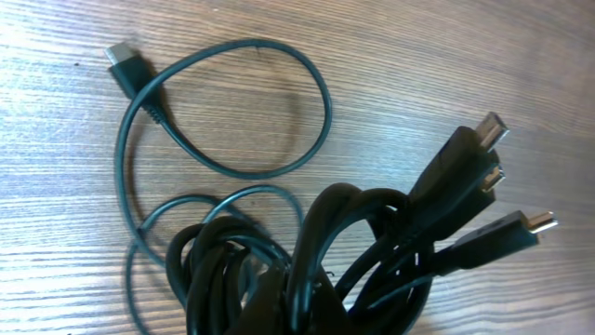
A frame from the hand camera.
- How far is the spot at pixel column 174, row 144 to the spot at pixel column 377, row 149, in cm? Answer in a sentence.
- Measured in 3D, the distance from the spot at pixel column 174, row 144 to the spot at pixel column 377, row 149 is 17.0 cm.
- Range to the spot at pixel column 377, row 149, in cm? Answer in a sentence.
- The spot at pixel column 377, row 149 is at a depth of 27.3 cm.
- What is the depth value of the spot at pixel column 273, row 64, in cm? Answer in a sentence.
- Looking through the camera, the spot at pixel column 273, row 64 is about 22.6 cm away.
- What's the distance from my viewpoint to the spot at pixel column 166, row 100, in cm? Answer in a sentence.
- Seen from the camera, the spot at pixel column 166, row 100 lies at a depth of 20.6 cm.
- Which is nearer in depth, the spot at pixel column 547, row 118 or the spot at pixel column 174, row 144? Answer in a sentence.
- The nearer to the camera, of the spot at pixel column 547, row 118 and the spot at pixel column 174, row 144, is the spot at pixel column 174, row 144.
